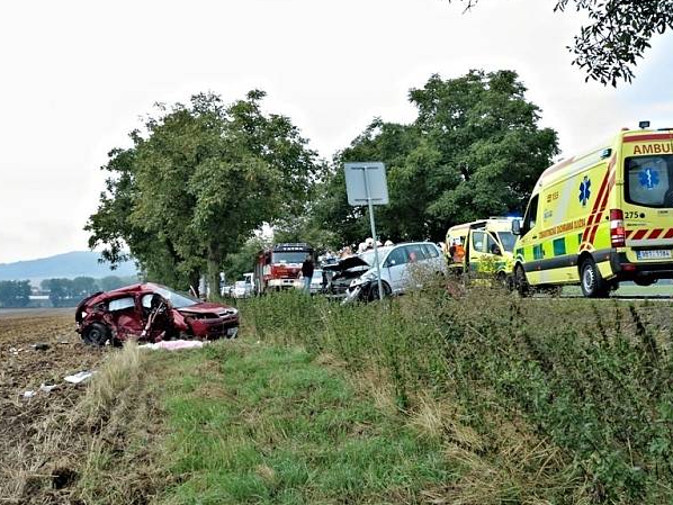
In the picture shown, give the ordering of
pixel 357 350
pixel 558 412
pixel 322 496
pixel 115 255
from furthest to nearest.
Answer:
pixel 115 255 > pixel 357 350 > pixel 322 496 > pixel 558 412

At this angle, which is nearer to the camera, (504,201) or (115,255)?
(504,201)

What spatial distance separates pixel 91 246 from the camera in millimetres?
36021

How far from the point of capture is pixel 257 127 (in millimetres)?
27181

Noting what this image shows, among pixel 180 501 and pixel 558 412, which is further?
pixel 180 501

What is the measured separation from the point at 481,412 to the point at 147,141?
2329 centimetres

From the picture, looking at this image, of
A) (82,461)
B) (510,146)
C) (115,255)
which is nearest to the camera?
(82,461)

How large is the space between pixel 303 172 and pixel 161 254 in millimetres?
10493

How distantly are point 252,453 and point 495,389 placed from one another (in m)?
1.79

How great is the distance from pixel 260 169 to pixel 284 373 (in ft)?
43.0

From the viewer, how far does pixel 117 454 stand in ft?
16.1

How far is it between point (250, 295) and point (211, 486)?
577 inches

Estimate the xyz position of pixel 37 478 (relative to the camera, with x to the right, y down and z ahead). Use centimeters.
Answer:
(-219, 165, 438)

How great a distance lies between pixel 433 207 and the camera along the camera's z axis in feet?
106

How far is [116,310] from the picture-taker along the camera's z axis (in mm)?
13673

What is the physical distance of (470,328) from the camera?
4.61 m

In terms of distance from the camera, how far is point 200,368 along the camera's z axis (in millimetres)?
8522

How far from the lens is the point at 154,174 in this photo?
72.8 feet

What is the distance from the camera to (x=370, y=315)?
25.3 ft

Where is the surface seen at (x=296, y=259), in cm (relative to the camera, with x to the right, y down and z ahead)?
(-160, 27, 2429)

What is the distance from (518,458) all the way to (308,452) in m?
1.50

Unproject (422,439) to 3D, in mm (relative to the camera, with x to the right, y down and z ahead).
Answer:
(612, 1331, 4308)

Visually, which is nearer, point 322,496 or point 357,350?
point 322,496
